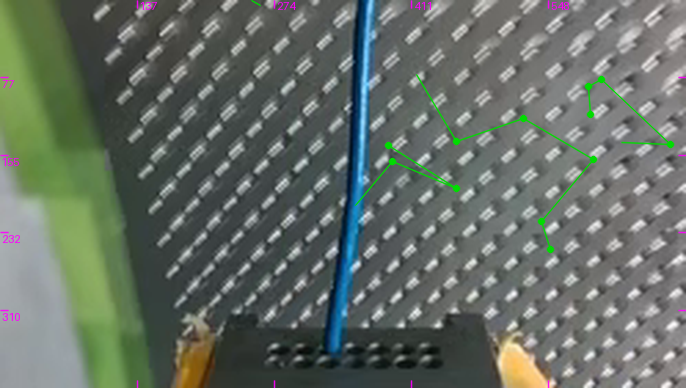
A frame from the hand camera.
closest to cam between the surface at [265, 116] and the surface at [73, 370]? surface at [265, 116]
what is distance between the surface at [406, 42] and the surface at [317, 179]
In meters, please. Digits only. 0.081
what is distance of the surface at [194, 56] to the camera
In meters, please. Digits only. 0.389
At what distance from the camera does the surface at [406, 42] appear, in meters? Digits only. 0.374
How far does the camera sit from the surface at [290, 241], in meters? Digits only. 0.429
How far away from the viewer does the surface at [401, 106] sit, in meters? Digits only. 0.389
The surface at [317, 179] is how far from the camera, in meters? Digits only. 0.411
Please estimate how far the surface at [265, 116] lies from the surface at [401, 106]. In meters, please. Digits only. 0.064
